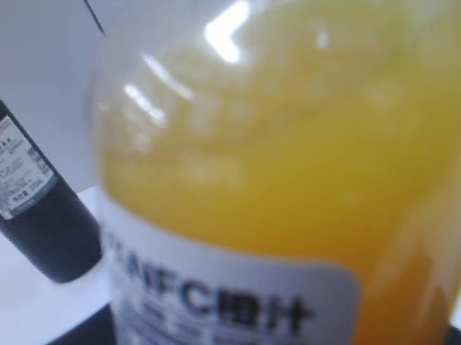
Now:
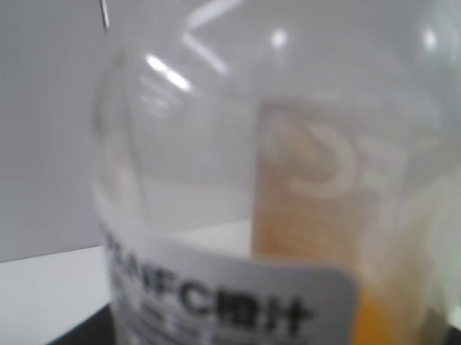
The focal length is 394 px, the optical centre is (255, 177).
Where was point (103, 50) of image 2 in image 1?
[101, 41]
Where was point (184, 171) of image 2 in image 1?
[178, 103]
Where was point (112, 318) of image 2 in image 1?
on the gripper
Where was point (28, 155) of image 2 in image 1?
[84, 120]
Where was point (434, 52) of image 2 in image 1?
out of view
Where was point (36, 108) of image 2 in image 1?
[78, 90]
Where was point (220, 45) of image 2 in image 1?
[173, 10]
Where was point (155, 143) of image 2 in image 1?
[154, 90]
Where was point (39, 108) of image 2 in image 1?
[79, 90]
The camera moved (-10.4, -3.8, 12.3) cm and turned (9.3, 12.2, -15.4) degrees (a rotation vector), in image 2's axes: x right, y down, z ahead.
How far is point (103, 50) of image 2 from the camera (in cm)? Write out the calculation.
Same point in image 1: (101, 41)
Lens distortion: small
With the camera's turn undone = (101, 41) rotated by (-9.3, -12.2, 15.4) degrees = (44, 50)
Parallax in x = 44 - 103 = -59 px
Pixels from centre = 44 - 255 = -211 px
Depth = (focal length * move right - pixels from centre * move ahead) / parallax = (394 * (-10.4) - (-211) * 12.3) / (-59) = (-4097.6 - (-2595.3)) / (-59) = -1502.3 / (-59) = 25.5 cm
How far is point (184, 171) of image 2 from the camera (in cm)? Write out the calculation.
Same point in image 1: (178, 103)
Lens distortion: small
With the camera's turn undone = (178, 103) rotated by (-9.3, -12.2, 15.4) degrees = (105, 135)
Parallax in x = 105 - 184 = -79 px
Pixels from centre = 105 - 255 = -150 px
Depth = (focal length * move right - pixels from centre * move ahead) / parallax = (394 * (-10.4) - (-150) * 12.3) / (-79) = (-4097.6 - (-1845)) / (-79) = -2252.6 / (-79) = 28.5 cm
